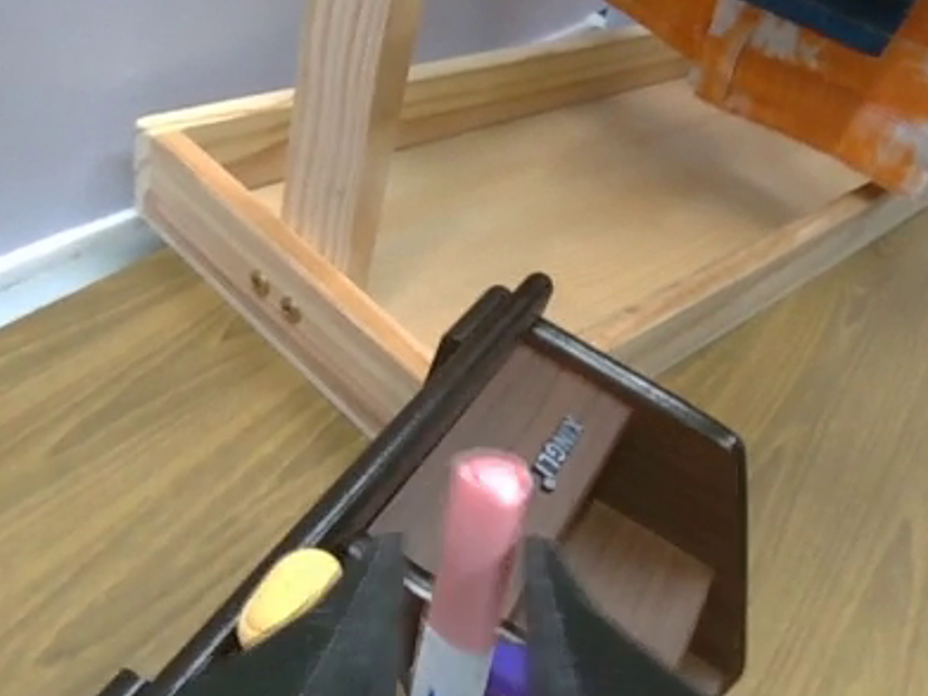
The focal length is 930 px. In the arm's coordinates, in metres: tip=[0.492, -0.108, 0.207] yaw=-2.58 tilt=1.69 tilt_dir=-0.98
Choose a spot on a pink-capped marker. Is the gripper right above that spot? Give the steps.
Pink-capped marker: pixel (485, 500)
Going straight down, the gripper lands at: (464, 556)
Gap right in the picture ≈ 0.000 m
Gap up in the picture ≈ -0.002 m
Picture right, in the arm's axes = (cos(yaw), sin(yaw)) = (cos(-2.58), sin(-2.58)) = (-0.846, -0.533)
Picture up, in the arm's axes = (-sin(yaw), cos(yaw)) = (0.533, -0.846)
Move = gap right × picture right + gap up × picture up = 0.000 × (-0.846, -0.533) + (-0.002) × (0.533, -0.846) = (-0.001, 0.002) m
New position = tip + move = (0.492, -0.108) + (-0.001, 0.002) = (0.491, -0.106) m
Length of the move = √((-0.001)² + 0.002²) = 0.002 m
Lined up (within 0.02 m)? 0.002 < 0.02, so yes
